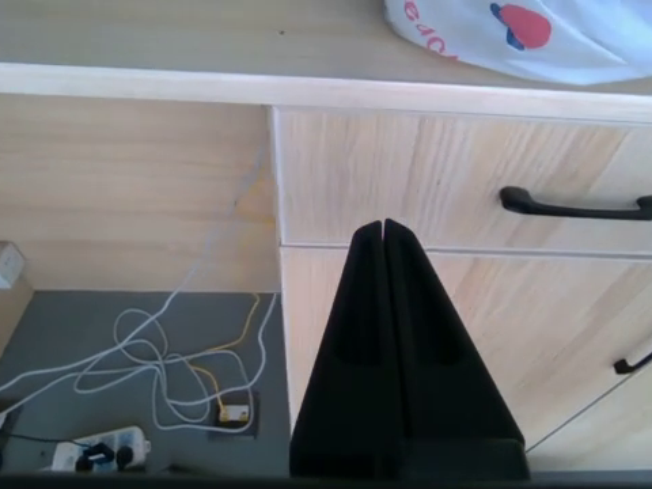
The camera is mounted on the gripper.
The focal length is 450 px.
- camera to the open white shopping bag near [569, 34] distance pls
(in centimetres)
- 23.2 centimetres.
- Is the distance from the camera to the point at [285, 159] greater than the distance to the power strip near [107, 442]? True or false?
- False.
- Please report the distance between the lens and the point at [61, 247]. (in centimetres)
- 107.6 centimetres.
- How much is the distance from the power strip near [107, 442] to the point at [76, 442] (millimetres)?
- 68 millimetres.
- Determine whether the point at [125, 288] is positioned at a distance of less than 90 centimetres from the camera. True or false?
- False.
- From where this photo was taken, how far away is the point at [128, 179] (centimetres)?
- 92.0 centimetres.
